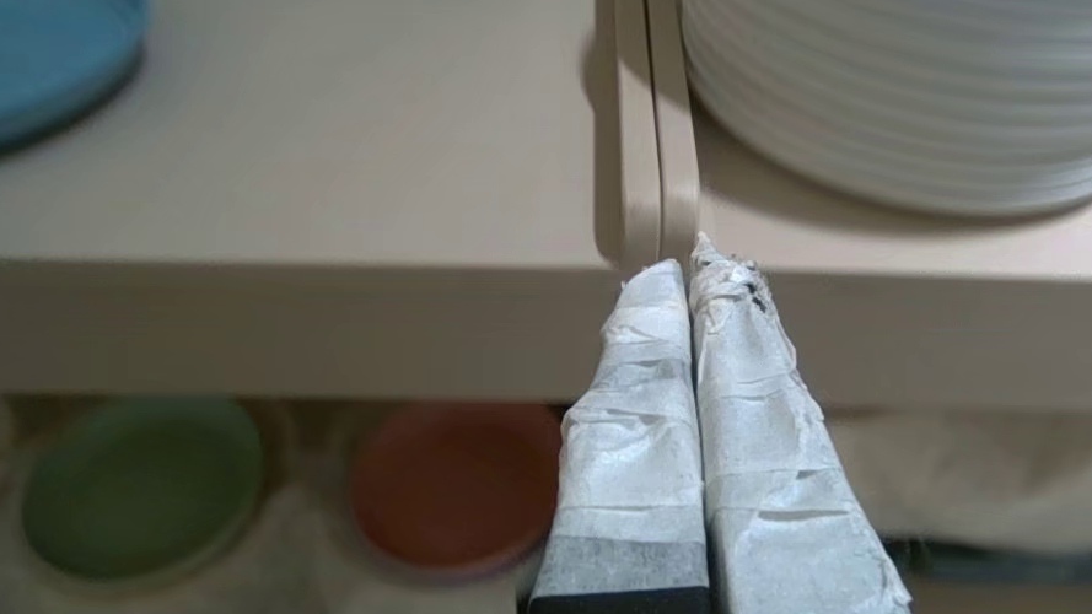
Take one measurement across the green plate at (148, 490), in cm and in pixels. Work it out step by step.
Actual size ≈ 19.8 cm
Endpoints: (26, 490), (259, 490)
Apparent size = 259 - 26 = 233 px
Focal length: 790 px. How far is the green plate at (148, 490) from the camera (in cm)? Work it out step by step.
Depth = focal length × actual size / apparent size = 790 × 19.8 / 233 = 67.1 cm
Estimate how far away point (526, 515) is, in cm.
66.8
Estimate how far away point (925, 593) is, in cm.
78.3
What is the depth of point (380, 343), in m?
0.332
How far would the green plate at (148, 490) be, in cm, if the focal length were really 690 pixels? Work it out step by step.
Depth = focal length × actual size / apparent size = 690 × 19.8 / 233 = 58.6 cm
